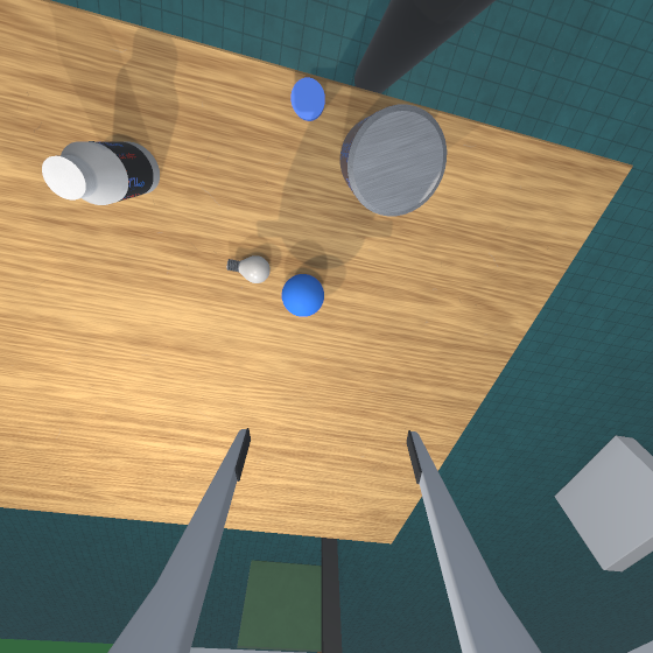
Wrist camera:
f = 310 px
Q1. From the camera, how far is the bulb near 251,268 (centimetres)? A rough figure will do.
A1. ~35 cm

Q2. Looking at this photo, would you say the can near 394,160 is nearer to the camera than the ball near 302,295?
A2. yes

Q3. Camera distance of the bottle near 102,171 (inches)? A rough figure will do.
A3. ~10 in

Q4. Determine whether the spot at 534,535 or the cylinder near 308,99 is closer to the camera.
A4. the cylinder near 308,99

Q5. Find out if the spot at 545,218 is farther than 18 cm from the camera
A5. yes

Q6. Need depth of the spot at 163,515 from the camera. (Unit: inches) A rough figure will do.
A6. ~26 in

